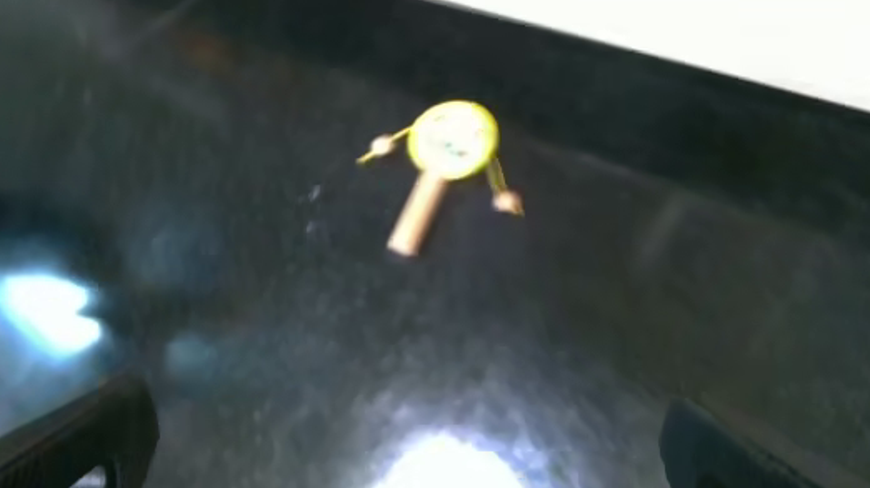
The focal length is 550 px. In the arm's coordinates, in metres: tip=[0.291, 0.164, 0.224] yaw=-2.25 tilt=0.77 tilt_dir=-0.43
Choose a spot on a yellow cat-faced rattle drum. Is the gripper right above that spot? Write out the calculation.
Yellow cat-faced rattle drum: at (454, 135)
Where the gripper would land: (509, 371)
Offset right in the image ≈ -0.033 m
Offset up in the image ≈ 0.144 m
Image right, in the arm's axes = (cos(yaw), sin(yaw)) = (cos(-2.25), sin(-2.25)) = (-0.628, -0.778)
Image up, in the arm's axes = (-sin(yaw), cos(yaw)) = (0.778, -0.628)
Move = offset right × image right + offset up × image up = -0.033 × (-0.628, -0.778) + 0.144 × (0.778, -0.628) = (0.133, -0.065) m
Goal = tip + move = (0.291, 0.164) + (0.133, -0.065) = (0.424, 0.099) m
Distance to move = √(0.133² + (-0.065)²) = 0.148 m
Lined up (within 0.02 m)? 0.148 ≥ 0.02, so no
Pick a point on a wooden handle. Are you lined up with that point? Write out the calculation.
Wooden handle: at (427, 192)
Where the gripper would land: (509, 371)
Offset right in the image ≈ -0.048 m
Offset up in the image ≈ 0.106 m
Image right, in the arm's axes = (cos(yaw), sin(yaw)) = (cos(-2.25), sin(-2.25)) = (-0.628, -0.778)
Image up, in the arm's axes = (-sin(yaw), cos(yaw)) = (0.778, -0.628)
Move = offset right × image right + offset up × image up = -0.048 × (-0.628, -0.778) + 0.106 × (0.778, -0.628) = (0.113, -0.029) m
Goal = tip + move = (0.291, 0.164) + (0.113, -0.029) = (0.404, 0.135) m
Distance to move = √(0.113² + (-0.029)²) = 0.117 m
Lined up (within 0.02 m)? 0.117 ≥ 0.02, so no
